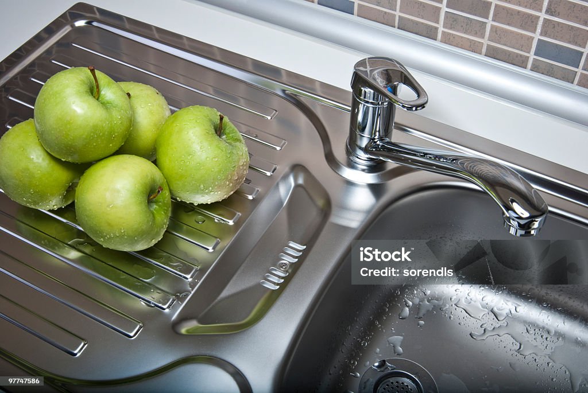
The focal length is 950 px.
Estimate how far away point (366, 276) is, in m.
0.902
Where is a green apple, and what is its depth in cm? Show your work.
Pixel: (82, 115)
Edge pixels: (35, 103), (130, 125)
Apparent size = √((130 − 35)² + (125 − 103)²) = 98 px
Actual size ≈ 8.2 cm
Distance = focal length × actual size ÷ apparent size = 950 × 8.2 ÷ 98 = 79.5 cm
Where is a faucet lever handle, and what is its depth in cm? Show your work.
Pixel: (388, 81)
Edge pixels: (355, 65), (426, 100)
Apparent size = √((426 − 355)² + (100 − 65)²) = 79 px
Actual size ≈ 7.1 cm
Distance = focal length × actual size ÷ apparent size = 950 × 7.1 ÷ 79 = 85.4 cm
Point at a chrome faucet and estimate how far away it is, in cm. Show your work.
Pixel: (382, 148)
Edge pixels: (352, 90), (541, 224)
Apparent size = √((541 − 352)² + (224 − 90)²) = 232 px
Actual size ≈ 20.6 cm
Distance = focal length × actual size ÷ apparent size = 950 × 20.6 ÷ 232 = 84.4 cm
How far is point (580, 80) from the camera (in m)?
0.961
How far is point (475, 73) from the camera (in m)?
0.994
